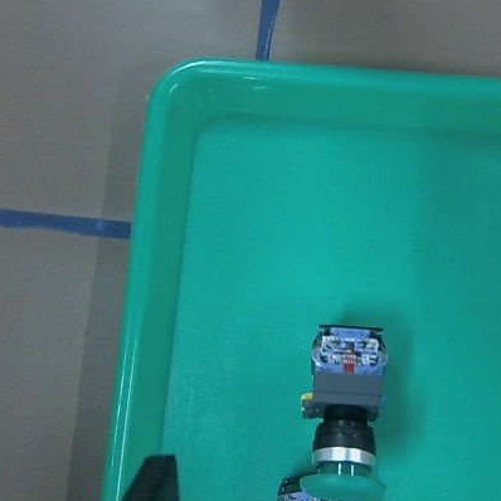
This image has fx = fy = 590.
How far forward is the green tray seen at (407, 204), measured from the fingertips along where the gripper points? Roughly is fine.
approx. 0.17 m
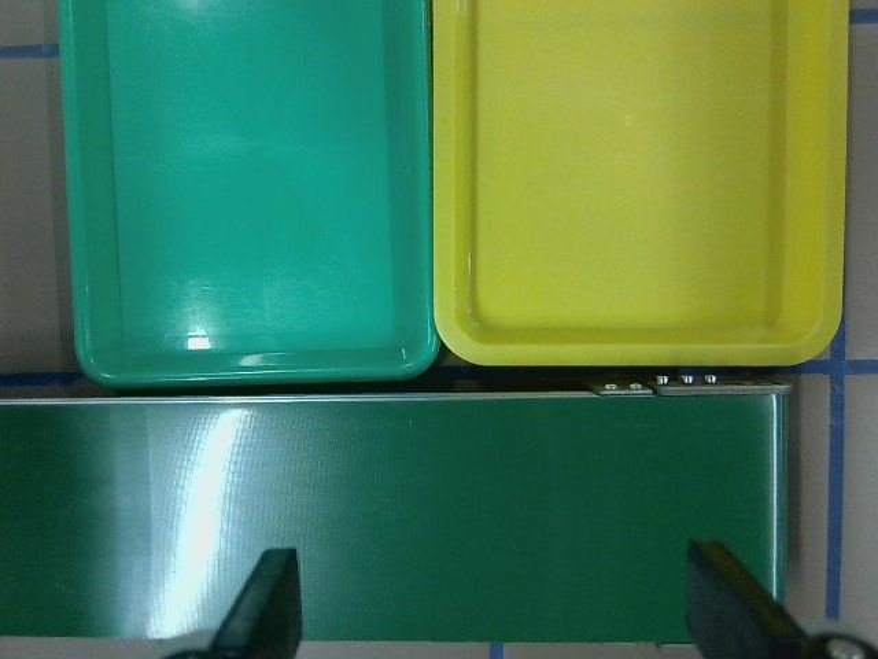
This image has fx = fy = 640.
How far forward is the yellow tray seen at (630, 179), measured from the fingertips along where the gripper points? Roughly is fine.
approx. 0.30 m
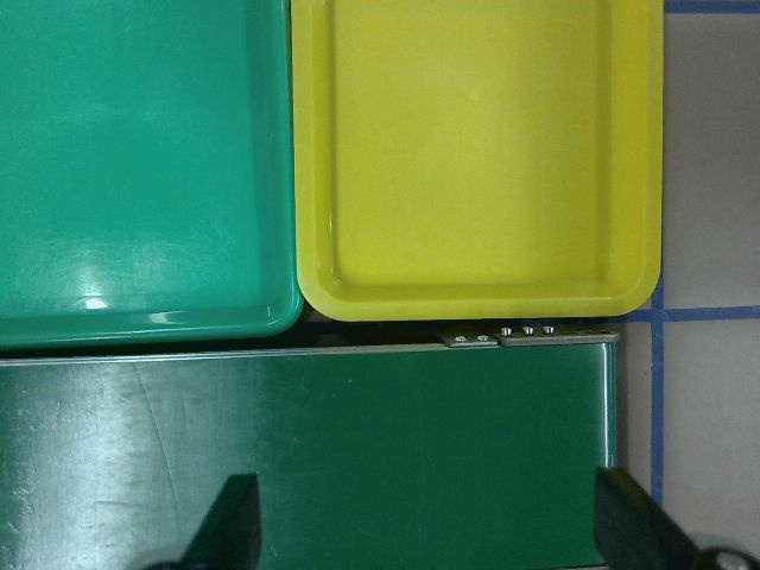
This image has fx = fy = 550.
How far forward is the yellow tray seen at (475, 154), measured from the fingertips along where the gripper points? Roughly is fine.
approx. 0.28 m
